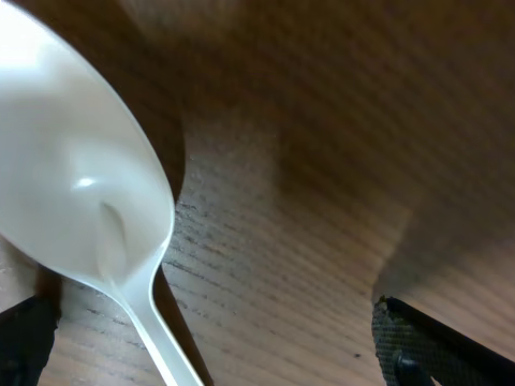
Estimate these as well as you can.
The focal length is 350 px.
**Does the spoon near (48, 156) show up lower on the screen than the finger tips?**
no

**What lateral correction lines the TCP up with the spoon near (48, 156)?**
30 millimeters to the left

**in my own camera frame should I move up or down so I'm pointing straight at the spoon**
up

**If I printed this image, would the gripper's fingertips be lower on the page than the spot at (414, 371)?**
no

